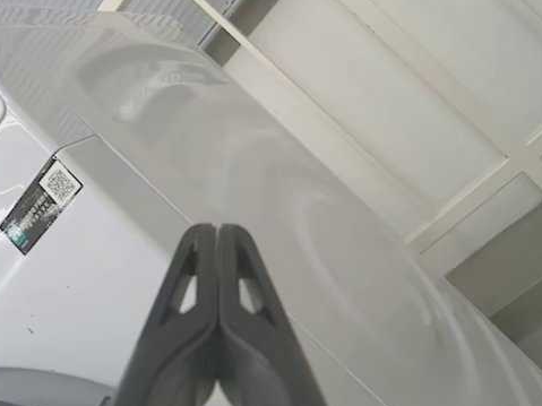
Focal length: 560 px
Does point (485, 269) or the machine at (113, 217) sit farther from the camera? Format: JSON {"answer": "point (485, 269)"}
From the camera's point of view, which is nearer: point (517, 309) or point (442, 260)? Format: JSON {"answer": "point (517, 309)"}
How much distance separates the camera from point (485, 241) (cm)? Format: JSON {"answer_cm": 116.0}
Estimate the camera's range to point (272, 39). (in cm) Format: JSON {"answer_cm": 104.4}
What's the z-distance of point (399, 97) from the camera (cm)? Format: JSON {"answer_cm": 106.9}
